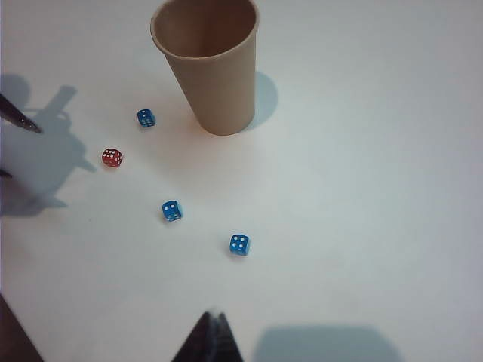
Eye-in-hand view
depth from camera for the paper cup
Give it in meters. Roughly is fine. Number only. 0.27
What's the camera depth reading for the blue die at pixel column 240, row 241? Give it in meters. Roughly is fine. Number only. 0.24
